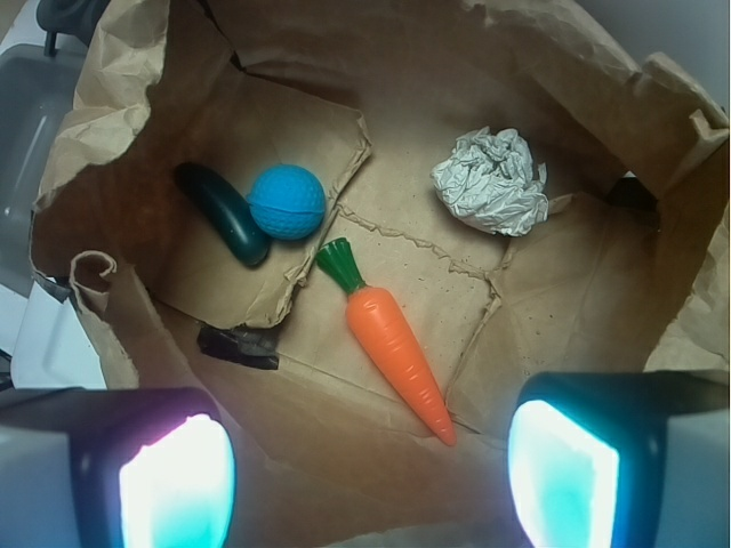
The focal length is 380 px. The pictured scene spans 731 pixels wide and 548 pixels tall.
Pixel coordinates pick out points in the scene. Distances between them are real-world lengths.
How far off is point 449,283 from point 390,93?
0.116m

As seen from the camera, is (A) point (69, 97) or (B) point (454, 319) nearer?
(B) point (454, 319)

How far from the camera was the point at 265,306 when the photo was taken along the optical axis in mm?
206

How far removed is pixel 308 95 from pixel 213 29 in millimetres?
62

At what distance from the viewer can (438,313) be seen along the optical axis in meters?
0.217

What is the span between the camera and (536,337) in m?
0.208

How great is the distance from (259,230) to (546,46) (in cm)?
15.7

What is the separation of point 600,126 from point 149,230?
0.232m

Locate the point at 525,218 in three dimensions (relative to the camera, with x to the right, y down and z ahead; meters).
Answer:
(0.088, -0.030, 0.182)

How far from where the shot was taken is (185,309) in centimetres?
21.9

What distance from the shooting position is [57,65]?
0.269 metres

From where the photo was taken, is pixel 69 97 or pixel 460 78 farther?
pixel 69 97

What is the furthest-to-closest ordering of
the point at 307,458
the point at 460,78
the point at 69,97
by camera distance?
the point at 69,97, the point at 460,78, the point at 307,458

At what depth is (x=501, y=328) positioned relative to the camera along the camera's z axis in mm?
209

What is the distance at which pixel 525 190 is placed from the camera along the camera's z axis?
0.608 ft

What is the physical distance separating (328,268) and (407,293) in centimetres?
4.8

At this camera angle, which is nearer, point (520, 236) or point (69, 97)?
point (520, 236)

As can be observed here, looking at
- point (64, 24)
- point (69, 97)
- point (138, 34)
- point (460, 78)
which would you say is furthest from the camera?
point (69, 97)

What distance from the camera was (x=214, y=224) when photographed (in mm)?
209

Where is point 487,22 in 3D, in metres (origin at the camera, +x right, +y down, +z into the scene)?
(0.055, -0.102, 0.141)

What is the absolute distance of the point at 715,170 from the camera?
104 millimetres

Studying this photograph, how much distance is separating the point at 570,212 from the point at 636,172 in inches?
2.23

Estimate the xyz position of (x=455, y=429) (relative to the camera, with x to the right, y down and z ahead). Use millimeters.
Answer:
(58, 81, 201)
